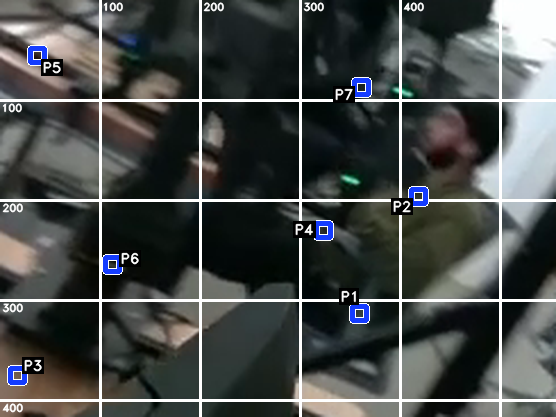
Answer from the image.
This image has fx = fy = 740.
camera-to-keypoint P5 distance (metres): 1.85
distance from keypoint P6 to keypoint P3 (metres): 0.12
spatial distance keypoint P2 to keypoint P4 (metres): 0.35
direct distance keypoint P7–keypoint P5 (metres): 1.56
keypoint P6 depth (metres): 0.68
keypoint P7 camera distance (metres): 0.45
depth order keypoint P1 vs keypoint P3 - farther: keypoint P1
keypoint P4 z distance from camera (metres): 2.14
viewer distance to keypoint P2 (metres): 2.27
